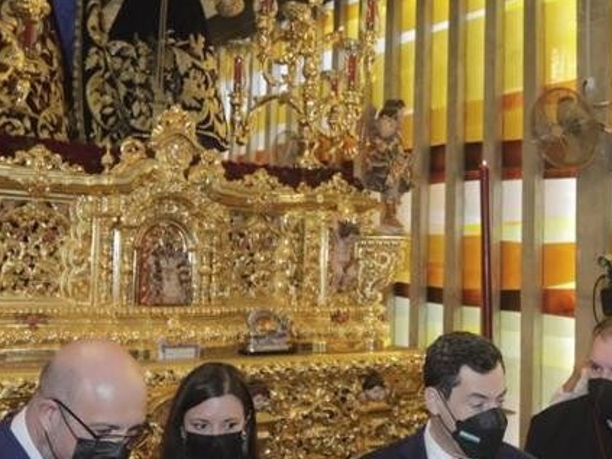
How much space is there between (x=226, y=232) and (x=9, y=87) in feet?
5.14

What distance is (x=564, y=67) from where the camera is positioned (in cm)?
1038

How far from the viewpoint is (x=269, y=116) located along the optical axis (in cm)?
1347

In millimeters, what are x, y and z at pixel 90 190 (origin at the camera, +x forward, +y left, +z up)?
(5353, 1145, 229)

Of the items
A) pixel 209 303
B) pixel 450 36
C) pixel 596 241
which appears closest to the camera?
pixel 209 303

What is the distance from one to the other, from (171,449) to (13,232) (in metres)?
2.16

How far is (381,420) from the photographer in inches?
226

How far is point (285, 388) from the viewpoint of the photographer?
536 centimetres

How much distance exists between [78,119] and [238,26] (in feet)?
36.1

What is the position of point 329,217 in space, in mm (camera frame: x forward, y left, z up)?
(6148, -166, 82)

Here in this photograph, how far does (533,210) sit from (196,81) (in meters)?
5.21

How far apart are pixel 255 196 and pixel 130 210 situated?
79 centimetres

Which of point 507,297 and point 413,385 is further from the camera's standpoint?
point 507,297

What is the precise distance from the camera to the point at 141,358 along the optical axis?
538cm

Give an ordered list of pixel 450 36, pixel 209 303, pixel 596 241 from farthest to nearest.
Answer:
pixel 450 36 > pixel 596 241 > pixel 209 303

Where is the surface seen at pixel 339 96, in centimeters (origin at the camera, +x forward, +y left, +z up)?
(643, -24, 92)

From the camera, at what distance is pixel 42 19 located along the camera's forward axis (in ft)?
20.1

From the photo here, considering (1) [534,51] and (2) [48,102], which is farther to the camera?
(1) [534,51]

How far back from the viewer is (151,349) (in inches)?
214

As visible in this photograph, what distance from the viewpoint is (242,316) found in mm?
5789

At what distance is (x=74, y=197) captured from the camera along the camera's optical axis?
17.6ft

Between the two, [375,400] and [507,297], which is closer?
[375,400]

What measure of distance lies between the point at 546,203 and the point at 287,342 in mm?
5762
